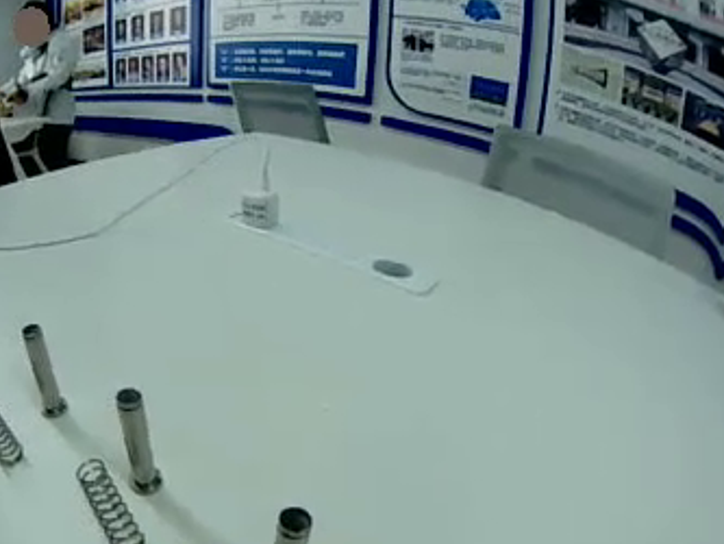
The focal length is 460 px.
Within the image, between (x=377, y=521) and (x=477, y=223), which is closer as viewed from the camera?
(x=377, y=521)

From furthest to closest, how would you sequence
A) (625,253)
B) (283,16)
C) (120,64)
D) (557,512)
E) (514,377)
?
(120,64) → (283,16) → (625,253) → (514,377) → (557,512)

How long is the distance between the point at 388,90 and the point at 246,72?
37.16 inches

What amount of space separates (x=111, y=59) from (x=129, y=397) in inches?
157.18

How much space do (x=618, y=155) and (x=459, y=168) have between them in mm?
776

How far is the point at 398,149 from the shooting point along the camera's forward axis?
228.3cm

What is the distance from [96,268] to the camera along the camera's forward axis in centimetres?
38.3

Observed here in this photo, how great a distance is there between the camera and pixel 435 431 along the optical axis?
0.262m

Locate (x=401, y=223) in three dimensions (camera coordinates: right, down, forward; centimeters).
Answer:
(5.4, -6.7, 62.2)

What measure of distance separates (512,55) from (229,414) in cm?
206.2

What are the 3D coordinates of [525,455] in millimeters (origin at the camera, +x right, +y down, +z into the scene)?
(106, 106, 256)

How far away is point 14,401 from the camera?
8.32 inches

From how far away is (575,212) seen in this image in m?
0.906

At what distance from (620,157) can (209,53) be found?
7.948ft

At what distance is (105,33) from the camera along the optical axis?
3087 millimetres

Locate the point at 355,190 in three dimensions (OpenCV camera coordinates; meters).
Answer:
(-0.007, -0.132, 0.743)

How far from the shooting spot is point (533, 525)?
0.208 meters

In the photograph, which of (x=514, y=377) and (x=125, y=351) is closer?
(x=125, y=351)

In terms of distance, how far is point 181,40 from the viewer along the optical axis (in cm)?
272.6

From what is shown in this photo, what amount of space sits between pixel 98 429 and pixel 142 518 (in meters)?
0.068

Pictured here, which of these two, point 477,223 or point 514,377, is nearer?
point 514,377

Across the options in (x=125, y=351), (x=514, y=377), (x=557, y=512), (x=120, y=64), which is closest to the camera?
(x=557, y=512)

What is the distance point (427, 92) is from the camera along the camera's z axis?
2102 mm
